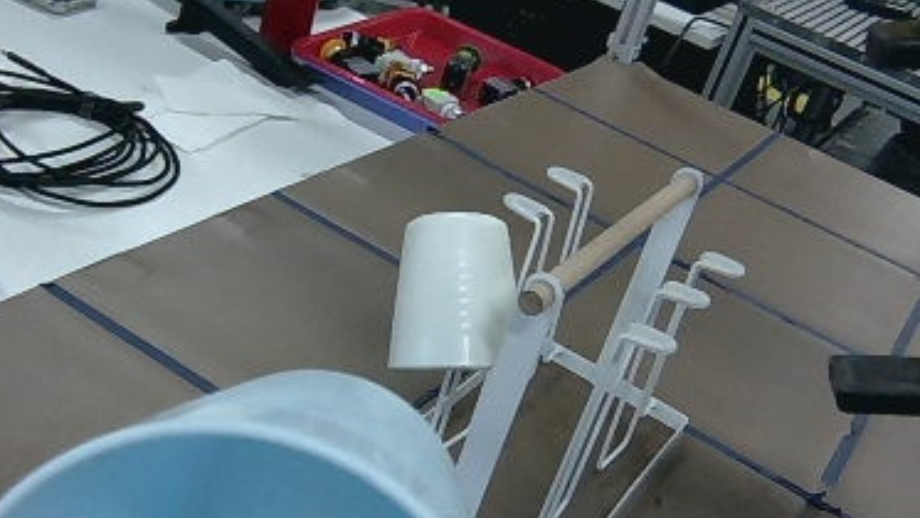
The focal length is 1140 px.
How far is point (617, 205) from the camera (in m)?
1.108
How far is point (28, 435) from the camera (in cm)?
62.8
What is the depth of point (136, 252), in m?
0.809
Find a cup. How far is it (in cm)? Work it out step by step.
Position in the image: (457, 275)
Endpoints: (452, 213), (452, 366)
Size in the image = 366 − 213 = 153 px
Actual size ≈ 8.4 cm
Distance from the camera = focal length × actual size / size in the image = 1140 × 8.4 / 153 = 62.6 cm
